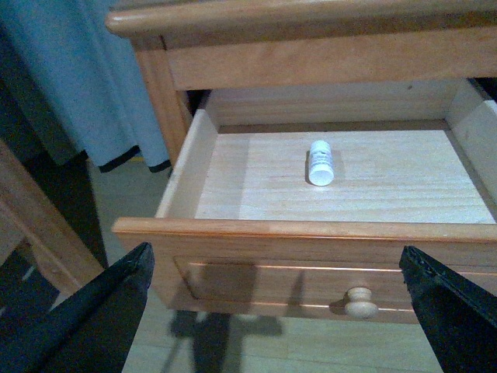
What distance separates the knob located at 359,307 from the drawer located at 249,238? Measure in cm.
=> Roughly 10.6 centimetres.
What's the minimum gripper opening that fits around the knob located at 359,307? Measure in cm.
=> Roughly 2.0 centimetres.
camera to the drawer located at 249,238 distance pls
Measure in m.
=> Roughly 0.213 metres.
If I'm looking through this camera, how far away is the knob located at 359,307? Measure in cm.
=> Roughly 23.9 centimetres.
